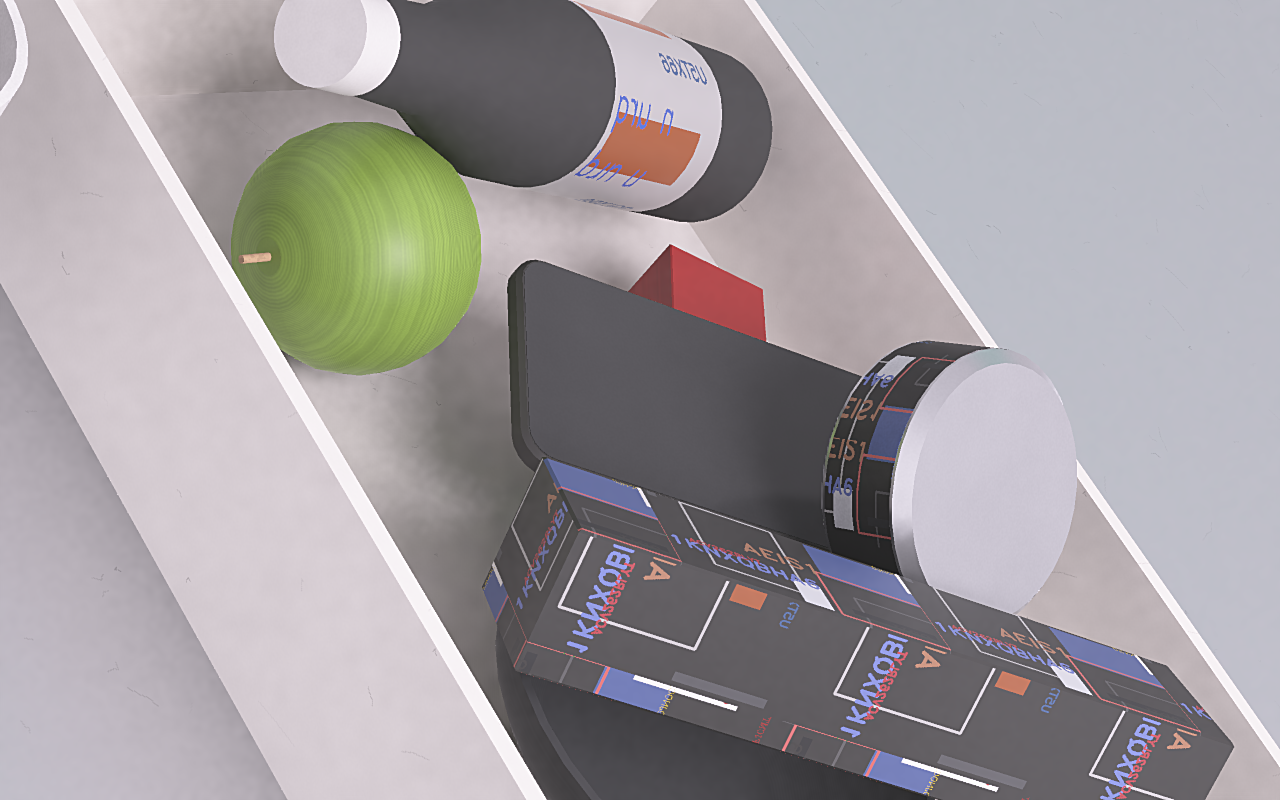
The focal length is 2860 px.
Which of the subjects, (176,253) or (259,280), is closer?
(176,253)

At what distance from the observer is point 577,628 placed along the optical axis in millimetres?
738

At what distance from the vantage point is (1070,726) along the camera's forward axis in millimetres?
785

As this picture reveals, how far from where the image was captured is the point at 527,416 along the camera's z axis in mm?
822

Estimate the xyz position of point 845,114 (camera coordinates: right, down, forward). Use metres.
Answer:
(0.082, -0.114, 1.142)

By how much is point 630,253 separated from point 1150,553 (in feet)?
0.77

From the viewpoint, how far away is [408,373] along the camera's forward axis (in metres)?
0.88

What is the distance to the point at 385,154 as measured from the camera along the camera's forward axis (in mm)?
818

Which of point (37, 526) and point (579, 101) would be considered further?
point (579, 101)

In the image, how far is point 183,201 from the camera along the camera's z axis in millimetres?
756

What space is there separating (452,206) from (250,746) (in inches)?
6.69

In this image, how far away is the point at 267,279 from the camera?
32.26 inches

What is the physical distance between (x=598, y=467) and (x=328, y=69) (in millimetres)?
142

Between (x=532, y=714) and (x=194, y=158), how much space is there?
0.23m

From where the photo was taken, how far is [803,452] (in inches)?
34.67

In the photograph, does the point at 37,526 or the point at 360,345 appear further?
the point at 360,345

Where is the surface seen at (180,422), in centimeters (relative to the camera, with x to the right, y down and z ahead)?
(-12.2, 0.6, 76.2)
